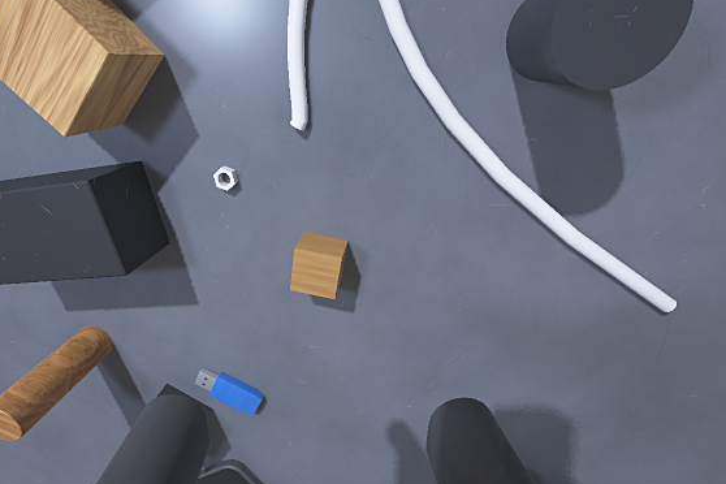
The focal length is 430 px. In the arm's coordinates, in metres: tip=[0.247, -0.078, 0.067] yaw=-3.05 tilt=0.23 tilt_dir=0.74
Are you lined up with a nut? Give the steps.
Nut: at (229, 173)
Where the gripper would land: (372, 216)
Gap right in the image ~ -0.070 m
Gap up in the image ~ 0.017 m
Image right, in the arm's axes = (cos(yaw), sin(yaw)) = (cos(-3.05), sin(-3.05)) = (-0.996, -0.091)
Image up, in the arm's axes = (-sin(yaw), cos(yaw)) = (0.091, -0.996)
Move = gap right * image right + gap up * image up = -0.070 * (-0.996, -0.091) + 0.017 * (0.091, -0.996) = (0.071, -0.011) m
New position = tip + move = (0.247, -0.078) + (0.071, -0.011) = (0.318, -0.089) m
Distance to move = sqrt(0.071**2 + (-0.011)**2) = 0.072 m
Lined up (within 0.02 m)? 0.072 >= 0.02, so no
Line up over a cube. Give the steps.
Cube: at (318, 264)
Where the gripper would land: (372, 216)
Gap right in the image ~ -0.023 m
Gap up in the image ~ -0.018 m
Image right, in the arm's axes = (cos(yaw), sin(yaw)) = (cos(-3.05), sin(-3.05)) = (-0.996, -0.091)
Image up, in the arm's axes = (-sin(yaw), cos(yaw)) = (0.091, -0.996)
Move = gap right * image right + gap up * image up = -0.023 * (-0.996, -0.091) + (-0.018) * (0.091, -0.996) = (0.021, 0.020) m
New position = tip + move = (0.247, -0.078) + (0.021, 0.020) = (0.268, -0.058) m
Distance to move = sqrt(0.021**2 + 0.020**2) = 0.029 m
Lined up to begin with (within 0.02 m)? 0.029 >= 0.02, so no
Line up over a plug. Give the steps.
Plug: at (230, 390)
Where the gripper would land: (372, 216)
Gap right in the image ~ -0.081 m
Gap up in the image ~ -0.119 m
Image right, in the arm's axes = (cos(yaw), sin(yaw)) = (cos(-3.05), sin(-3.05)) = (-0.996, -0.091)
Image up, in the arm's axes = (-sin(yaw), cos(yaw)) = (0.091, -0.996)
Move = gap right * image right + gap up * image up = -0.081 * (-0.996, -0.091) + (-0.119) * (0.091, -0.996) = (0.070, 0.126) m
New position = tip + move = (0.247, -0.078) + (0.070, 0.126) = (0.317, 0.048) m
Distance to move = sqrt(0.070**2 + 0.126**2) = 0.144 m
Lined up to begin with (within 0.02 m)? 0.144 >= 0.02, so no
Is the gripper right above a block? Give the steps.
Block: at (68, 56)
Where the gripper would land: (372, 216)
Gap right in the image ~ -0.113 m
Gap up in the image ~ 0.066 m
Image right, in the arm's axes = (cos(yaw), sin(yaw)) = (cos(-3.05), sin(-3.05)) = (-0.996, -0.091)
Image up, in the arm's axes = (-sin(yaw), cos(yaw)) = (0.091, -0.996)
Move = gap right * image right + gap up * image up = -0.113 * (-0.996, -0.091) + 0.066 * (0.091, -0.996) = (0.119, -0.055) m
New position = tip + move = (0.247, -0.078) + (0.119, -0.055) = (0.366, -0.133) m
Distance to move = sqrt(0.119**2 + (-0.055)**2) = 0.131 m
Lined up (within 0.02 m)? 0.131 >= 0.02, so no
